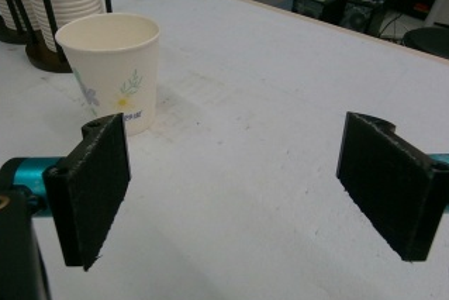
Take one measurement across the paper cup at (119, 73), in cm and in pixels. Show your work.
Actual size ≈ 5.9 cm
Endpoints: (75, 73), (156, 73)
Apparent size = 156 − 75 = 81 px
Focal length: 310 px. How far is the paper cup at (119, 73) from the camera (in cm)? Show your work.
Depth = focal length × actual size / apparent size = 310 × 5.9 / 81 = 22.6 cm
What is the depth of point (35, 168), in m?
0.082
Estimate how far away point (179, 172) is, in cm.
23.1
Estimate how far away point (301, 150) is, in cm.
25.4
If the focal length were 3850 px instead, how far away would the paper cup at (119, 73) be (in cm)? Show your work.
Depth = focal length × actual size / apparent size = 3850 × 5.9 / 81 = 280.4 cm
